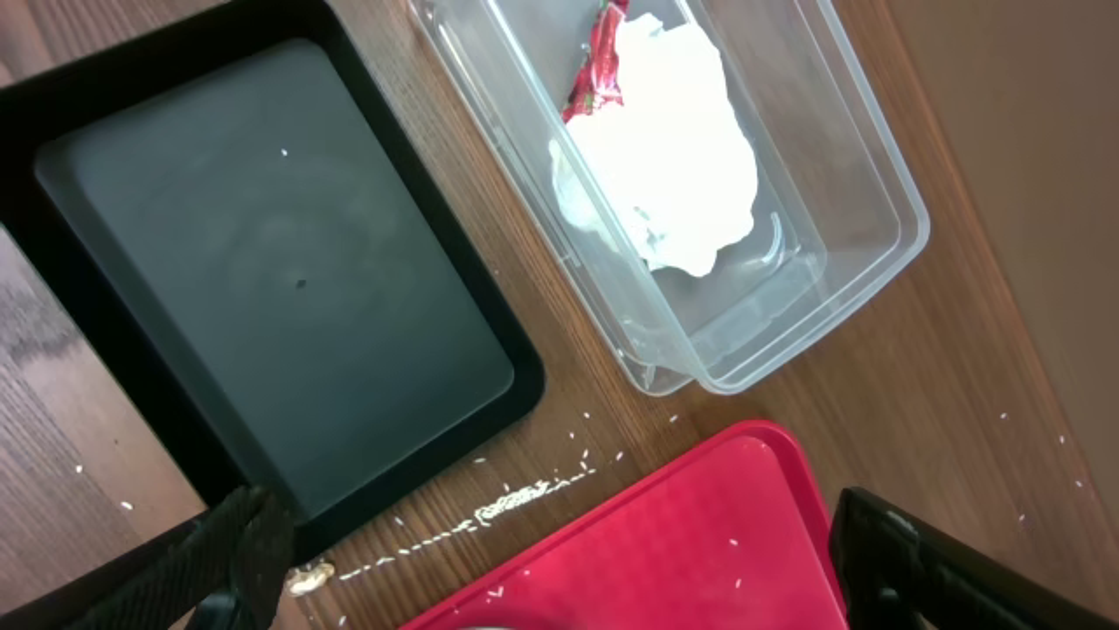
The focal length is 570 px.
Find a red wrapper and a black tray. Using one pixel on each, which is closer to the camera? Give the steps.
Red wrapper: pixel (597, 90), depth ~ 36.1 cm
Black tray: pixel (235, 228), depth ~ 32.2 cm
Depths: 32.2 < 36.1
Closer: black tray
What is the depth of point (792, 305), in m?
0.42
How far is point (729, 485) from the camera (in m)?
0.41
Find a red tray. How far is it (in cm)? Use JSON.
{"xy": [696, 553], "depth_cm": 40.6}
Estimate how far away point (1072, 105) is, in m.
0.53
